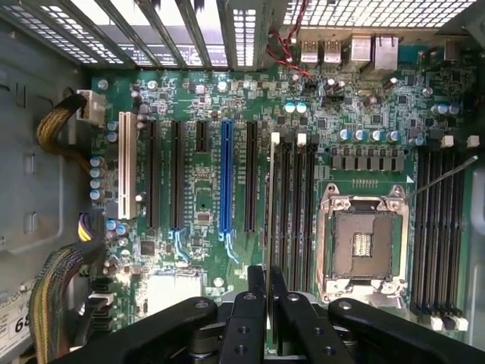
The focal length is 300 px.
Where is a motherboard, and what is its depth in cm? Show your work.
Position in the image: (226, 172)
Edges: (91, 187), (464, 188)
Span in pixels = √((464 - 91)² + (188 - 187)²) = 373 px
Real span ≈ 30.8 cm
Distance = focal length × real span / span in pixels = 300 × 30.8 / 373 = 24.8 cm
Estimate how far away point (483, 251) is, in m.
0.24
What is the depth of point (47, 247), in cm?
21.0
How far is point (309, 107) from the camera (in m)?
0.25
